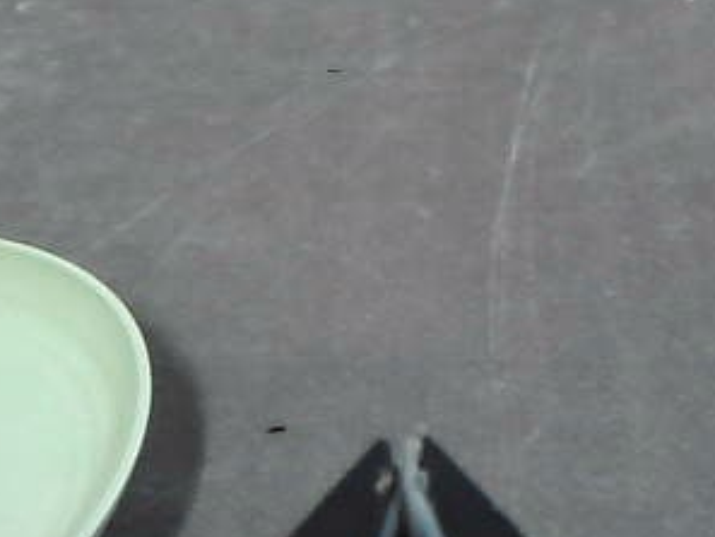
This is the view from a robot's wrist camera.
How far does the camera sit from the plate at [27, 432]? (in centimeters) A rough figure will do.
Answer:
Roughly 31 centimeters from the viewpoint.
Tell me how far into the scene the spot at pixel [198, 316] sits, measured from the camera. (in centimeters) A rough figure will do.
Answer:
Approximately 36 centimeters.
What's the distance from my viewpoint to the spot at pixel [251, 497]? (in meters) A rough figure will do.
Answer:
The depth is 0.29 meters.
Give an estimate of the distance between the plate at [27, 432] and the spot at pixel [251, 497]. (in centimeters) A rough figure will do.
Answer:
Somewhere around 7 centimeters.
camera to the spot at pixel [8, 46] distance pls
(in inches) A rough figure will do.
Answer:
22 inches, roughly.
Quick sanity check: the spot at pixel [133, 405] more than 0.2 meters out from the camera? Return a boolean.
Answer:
true
